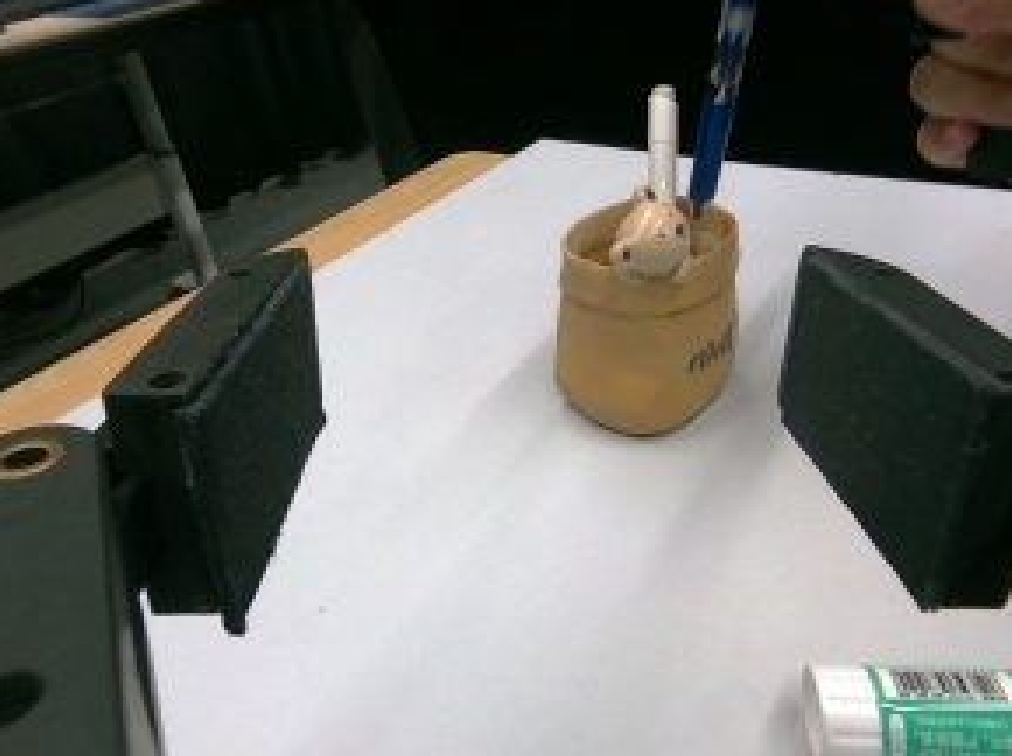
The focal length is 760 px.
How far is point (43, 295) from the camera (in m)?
2.046
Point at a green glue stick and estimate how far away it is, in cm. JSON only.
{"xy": [884, 712], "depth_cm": 19.0}
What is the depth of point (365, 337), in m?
0.424
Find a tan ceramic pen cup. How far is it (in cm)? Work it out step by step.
Location: (646, 337)
Edge pixels: (556, 315), (735, 322)
Size in the image = sqrt((735 - 556)^2 + (322 - 315)^2) = 179 px
True size: about 7.4 cm
Distance = focal length * true size / size in the image = 760 * 7.4 / 179 = 31.4 cm
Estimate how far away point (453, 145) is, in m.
1.555
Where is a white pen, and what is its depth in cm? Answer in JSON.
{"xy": [667, 113], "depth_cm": 33.7}
